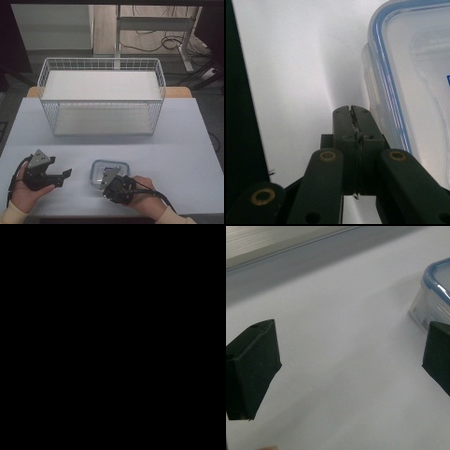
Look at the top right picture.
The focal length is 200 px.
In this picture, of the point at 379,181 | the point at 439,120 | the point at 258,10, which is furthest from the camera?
the point at 258,10

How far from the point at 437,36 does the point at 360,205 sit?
13.1cm

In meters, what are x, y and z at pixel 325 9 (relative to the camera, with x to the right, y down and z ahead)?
(-0.010, -0.081, 0.159)

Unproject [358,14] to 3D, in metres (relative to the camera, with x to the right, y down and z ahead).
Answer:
(0.017, -0.077, 0.160)

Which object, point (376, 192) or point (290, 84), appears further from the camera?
point (290, 84)

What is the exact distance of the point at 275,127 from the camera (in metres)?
0.139

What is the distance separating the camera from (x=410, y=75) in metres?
0.141

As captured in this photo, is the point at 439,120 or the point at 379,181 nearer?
the point at 379,181

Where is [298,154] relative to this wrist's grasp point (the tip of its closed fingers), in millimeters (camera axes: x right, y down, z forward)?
(-33, 20, 24)

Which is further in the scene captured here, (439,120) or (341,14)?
(341,14)

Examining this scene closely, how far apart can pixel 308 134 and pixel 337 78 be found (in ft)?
0.150

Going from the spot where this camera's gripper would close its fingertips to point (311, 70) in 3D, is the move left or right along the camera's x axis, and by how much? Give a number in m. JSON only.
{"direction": "left", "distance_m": 0.026}

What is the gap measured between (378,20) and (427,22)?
38mm

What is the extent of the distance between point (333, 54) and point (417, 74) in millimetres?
62

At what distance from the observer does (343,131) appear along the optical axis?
0.285 ft

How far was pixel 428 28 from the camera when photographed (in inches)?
5.97

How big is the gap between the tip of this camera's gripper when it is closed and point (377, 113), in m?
0.033

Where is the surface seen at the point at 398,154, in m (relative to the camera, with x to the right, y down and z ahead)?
(0.022, 0.016, 0.076)

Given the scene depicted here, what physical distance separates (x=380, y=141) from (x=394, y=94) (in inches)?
2.39

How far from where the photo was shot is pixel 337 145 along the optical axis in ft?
0.266

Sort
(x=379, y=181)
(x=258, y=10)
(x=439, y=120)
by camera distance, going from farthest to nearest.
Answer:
(x=258, y=10), (x=439, y=120), (x=379, y=181)

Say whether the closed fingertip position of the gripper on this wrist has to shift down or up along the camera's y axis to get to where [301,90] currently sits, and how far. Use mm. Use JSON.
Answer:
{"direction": "up", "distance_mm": 24}

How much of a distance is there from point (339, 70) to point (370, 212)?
9.8cm

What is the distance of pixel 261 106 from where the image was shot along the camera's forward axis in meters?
0.141

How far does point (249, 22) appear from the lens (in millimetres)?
153

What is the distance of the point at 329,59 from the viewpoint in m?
0.151

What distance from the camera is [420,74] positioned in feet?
0.467
